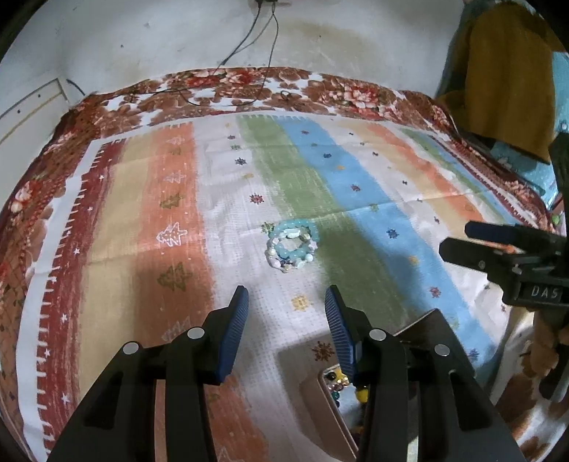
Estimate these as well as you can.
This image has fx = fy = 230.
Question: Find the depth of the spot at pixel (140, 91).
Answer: 24.3 inches

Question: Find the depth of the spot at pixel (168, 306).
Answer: 8.2 inches

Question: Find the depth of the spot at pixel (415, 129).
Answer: 32.1 inches

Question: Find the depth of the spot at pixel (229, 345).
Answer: 3.2 inches

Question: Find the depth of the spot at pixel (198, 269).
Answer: 9.8 inches

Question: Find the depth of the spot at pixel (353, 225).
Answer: 13.3 inches

